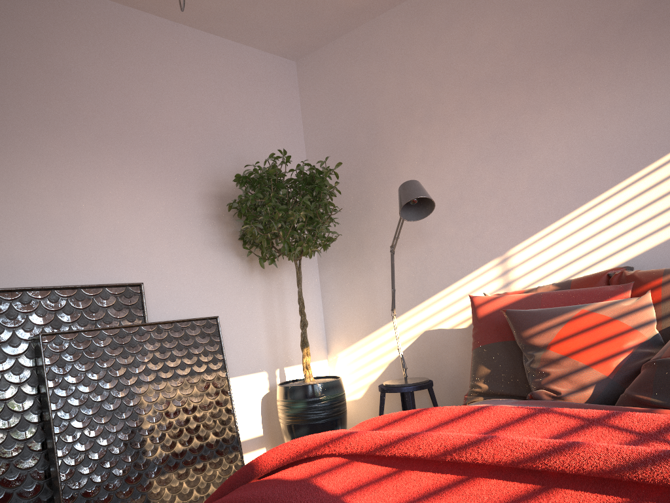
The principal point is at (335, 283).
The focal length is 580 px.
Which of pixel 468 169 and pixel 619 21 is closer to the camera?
pixel 619 21

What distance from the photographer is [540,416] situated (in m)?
1.54

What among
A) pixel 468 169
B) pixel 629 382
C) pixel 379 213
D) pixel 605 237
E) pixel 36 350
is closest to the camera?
pixel 629 382

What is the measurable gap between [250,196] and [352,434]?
85.7 inches

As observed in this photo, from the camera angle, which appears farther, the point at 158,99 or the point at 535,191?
the point at 158,99

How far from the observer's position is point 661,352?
200 cm

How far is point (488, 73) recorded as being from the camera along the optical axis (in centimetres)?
338

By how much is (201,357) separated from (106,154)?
127 cm

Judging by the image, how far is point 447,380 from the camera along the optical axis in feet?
12.0

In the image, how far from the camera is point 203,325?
340 cm

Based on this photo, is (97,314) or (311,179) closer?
(97,314)

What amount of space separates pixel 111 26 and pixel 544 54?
246 centimetres

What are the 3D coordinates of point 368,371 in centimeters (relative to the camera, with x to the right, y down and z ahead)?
(24, 62, 409)

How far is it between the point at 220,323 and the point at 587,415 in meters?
2.62

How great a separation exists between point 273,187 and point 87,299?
1277 millimetres

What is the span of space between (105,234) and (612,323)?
2577 mm

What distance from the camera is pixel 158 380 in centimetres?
312

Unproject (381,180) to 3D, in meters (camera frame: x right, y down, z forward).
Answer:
(0.31, -0.70, 3.95)

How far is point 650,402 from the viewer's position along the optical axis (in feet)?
6.23

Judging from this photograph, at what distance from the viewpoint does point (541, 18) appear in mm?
3157

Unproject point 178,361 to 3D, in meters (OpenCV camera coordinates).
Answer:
(-0.87, 0.44, 3.23)

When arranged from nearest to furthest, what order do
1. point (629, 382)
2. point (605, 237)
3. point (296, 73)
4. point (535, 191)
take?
point (629, 382) < point (605, 237) < point (535, 191) < point (296, 73)

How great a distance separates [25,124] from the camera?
9.72ft
